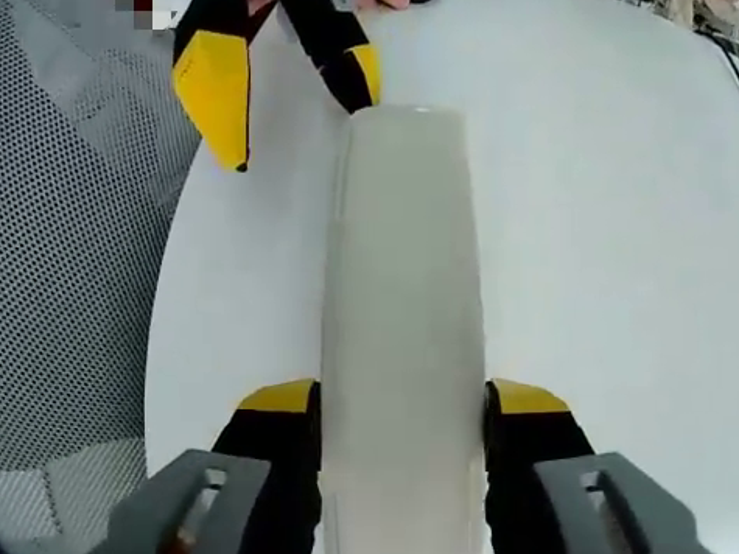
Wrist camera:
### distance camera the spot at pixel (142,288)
Maybe 17.8 cm.

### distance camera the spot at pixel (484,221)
Maybe 14.8 cm.

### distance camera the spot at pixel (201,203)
Maybe 17.5 cm.

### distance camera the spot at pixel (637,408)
Maybe 11.1 cm.

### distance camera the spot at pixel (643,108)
Maybe 15.5 cm.

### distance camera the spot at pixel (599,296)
Maybe 12.9 cm.

